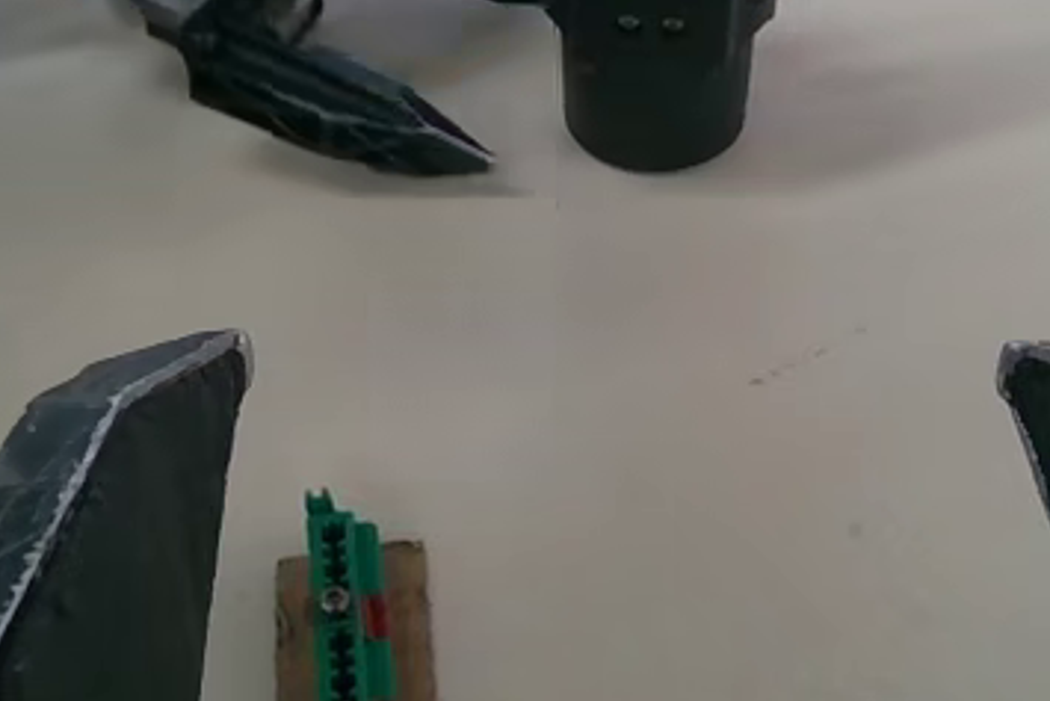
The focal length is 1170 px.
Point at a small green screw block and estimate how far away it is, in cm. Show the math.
Position in the image: (341, 542)
Endpoints: (313, 640), (387, 636)
Size in the image = √((387 - 313)² + (640 - 636)²) = 74 px
True size ≈ 1.2 cm
Distance = focal length × true size / size in the image = 1170 × 1.2 / 74 = 19.0 cm
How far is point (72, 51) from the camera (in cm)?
32.4
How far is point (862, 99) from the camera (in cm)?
29.7
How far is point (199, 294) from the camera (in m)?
0.263
